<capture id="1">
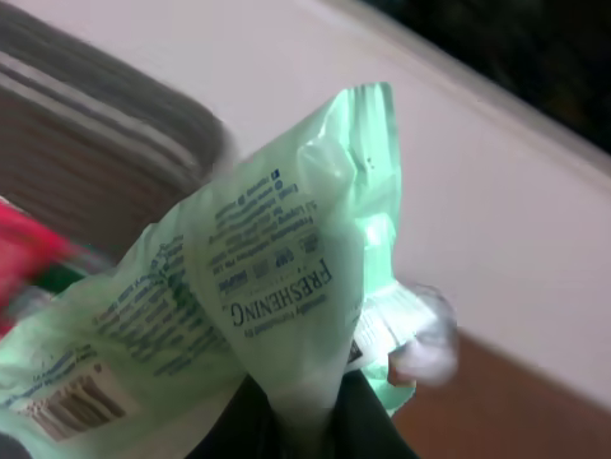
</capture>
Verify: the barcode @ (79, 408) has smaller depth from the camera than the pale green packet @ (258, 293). No
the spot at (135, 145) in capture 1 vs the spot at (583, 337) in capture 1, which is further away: The spot at (583, 337) in capture 1
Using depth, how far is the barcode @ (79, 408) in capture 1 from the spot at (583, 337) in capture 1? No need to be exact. 84 centimeters
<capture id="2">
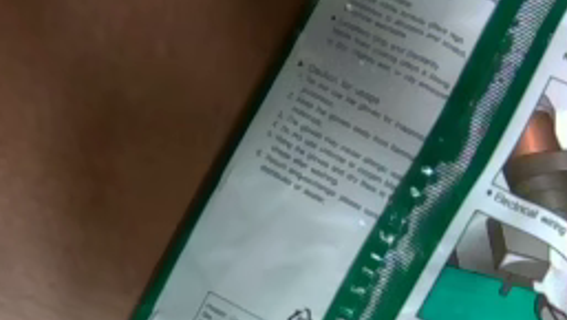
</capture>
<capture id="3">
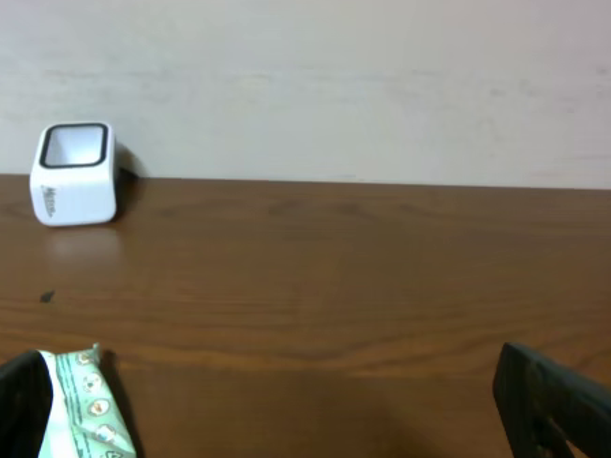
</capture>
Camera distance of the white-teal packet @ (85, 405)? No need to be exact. 25 centimeters
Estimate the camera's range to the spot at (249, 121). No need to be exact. 58 centimeters
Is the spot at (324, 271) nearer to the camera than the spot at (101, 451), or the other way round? The spot at (101, 451)
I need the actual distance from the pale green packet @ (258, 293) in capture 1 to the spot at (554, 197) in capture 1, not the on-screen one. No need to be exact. 59 centimeters
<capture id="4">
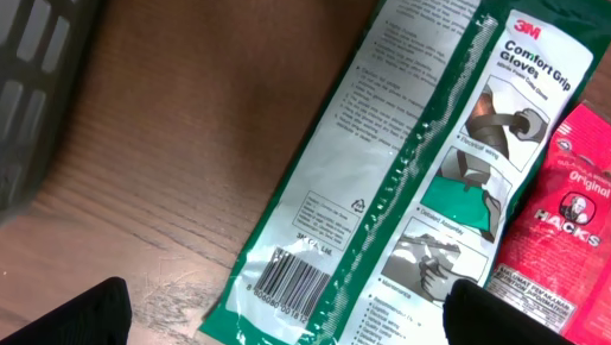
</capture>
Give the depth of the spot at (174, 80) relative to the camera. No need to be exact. 23 centimeters
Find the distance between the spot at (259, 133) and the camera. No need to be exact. 24 centimeters
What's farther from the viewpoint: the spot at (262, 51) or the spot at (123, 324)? The spot at (262, 51)
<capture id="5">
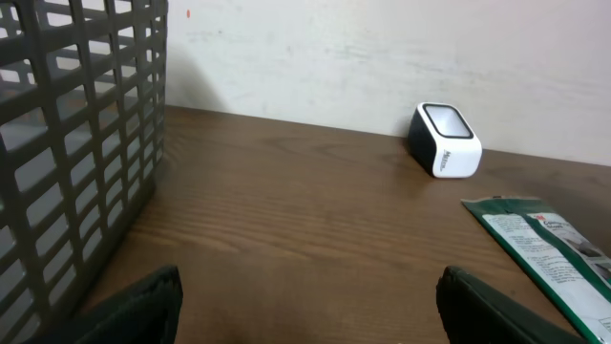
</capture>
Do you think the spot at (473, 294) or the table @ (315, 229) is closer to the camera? The spot at (473, 294)
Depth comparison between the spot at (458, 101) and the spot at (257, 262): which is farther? The spot at (458, 101)
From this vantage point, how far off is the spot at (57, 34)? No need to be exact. 15 centimeters
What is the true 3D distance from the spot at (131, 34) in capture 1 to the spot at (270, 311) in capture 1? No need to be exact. 54 centimeters
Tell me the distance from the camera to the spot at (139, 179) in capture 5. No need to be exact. 31 centimeters
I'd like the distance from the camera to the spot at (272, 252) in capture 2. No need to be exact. 23 centimeters
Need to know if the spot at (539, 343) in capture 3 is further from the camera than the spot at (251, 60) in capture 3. No
